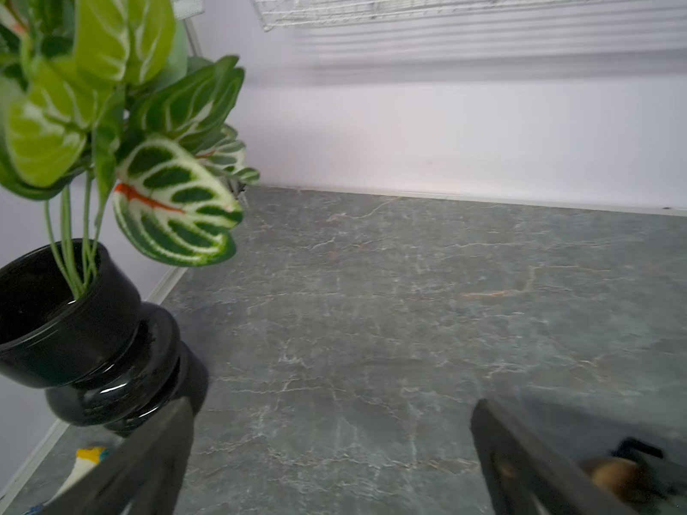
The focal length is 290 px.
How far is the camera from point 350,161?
54.9cm

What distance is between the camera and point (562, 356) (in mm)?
315

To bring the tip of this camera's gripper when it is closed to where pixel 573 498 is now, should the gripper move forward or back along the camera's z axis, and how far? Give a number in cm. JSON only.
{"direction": "back", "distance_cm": 3.3}

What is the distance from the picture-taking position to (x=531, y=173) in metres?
0.485

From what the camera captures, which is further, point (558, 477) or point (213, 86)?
point (213, 86)

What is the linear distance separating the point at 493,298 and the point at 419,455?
197 millimetres

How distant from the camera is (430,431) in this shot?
27.5cm

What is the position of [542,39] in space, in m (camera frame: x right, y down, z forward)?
(0.254, -0.264, 0.387)

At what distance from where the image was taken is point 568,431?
0.270m

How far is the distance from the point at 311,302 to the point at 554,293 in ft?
0.978

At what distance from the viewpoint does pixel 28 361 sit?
0.168 m

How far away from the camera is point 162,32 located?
9.1 centimetres

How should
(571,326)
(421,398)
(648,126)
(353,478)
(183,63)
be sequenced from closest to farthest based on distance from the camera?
(183,63) → (353,478) → (421,398) → (571,326) → (648,126)

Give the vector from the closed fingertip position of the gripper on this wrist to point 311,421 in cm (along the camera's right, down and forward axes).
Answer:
(-2.6, 10.2, 19.0)

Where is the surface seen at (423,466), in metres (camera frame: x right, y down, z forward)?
(0.068, 0.170, 0.258)

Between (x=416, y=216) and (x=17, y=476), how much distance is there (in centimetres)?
58.4

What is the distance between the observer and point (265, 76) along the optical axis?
49.1 centimetres

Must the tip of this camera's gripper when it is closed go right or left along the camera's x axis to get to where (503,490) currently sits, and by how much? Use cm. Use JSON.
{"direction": "right", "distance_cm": 5.1}

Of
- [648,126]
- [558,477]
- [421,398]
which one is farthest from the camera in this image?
[648,126]

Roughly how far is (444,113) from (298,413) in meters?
0.448

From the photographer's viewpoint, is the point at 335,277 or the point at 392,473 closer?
the point at 392,473

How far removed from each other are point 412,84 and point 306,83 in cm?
17.4

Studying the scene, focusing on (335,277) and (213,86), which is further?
(335,277)

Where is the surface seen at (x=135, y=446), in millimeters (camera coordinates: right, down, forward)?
(-52, 44, 69)

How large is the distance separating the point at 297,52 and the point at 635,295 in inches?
21.71

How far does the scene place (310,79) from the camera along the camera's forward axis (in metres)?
0.479

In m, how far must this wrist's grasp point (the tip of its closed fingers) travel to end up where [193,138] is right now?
0.116
